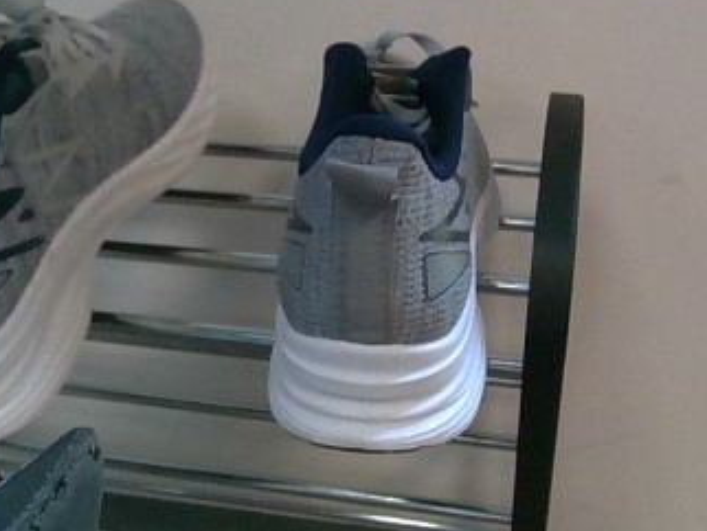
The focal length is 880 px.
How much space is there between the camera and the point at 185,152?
375 mm

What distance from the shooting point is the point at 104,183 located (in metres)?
0.355

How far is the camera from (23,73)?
33.1cm

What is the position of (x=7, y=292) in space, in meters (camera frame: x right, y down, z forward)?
(-0.129, 0.010, 0.333)

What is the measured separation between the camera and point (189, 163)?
37.9 centimetres

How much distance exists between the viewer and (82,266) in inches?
14.20

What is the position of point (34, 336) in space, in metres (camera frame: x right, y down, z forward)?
(-0.124, 0.028, 0.345)

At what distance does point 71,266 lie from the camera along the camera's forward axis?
35.4 cm

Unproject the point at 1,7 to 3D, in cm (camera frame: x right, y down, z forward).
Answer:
(-14.6, -10.8, 36.9)

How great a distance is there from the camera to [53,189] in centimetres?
33.9

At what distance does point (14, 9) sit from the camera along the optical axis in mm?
361

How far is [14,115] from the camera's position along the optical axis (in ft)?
1.070
